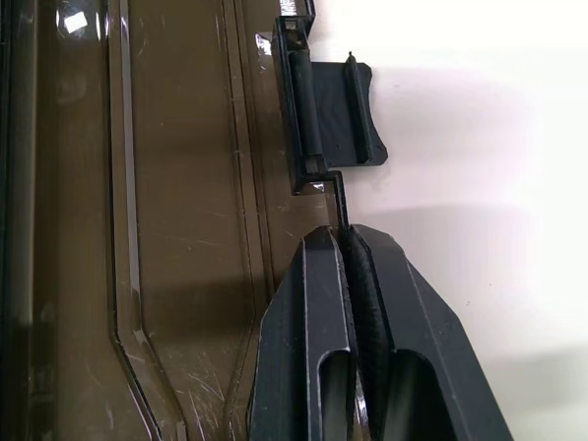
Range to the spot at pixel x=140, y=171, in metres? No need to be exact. 0.10 metres
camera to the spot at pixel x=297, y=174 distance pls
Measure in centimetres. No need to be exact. 10 centimetres
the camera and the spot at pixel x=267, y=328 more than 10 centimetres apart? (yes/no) no
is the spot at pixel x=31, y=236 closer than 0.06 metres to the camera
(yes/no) no
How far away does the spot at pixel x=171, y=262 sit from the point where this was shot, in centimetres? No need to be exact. 10 centimetres
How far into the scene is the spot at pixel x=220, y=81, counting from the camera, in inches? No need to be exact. 5 inches
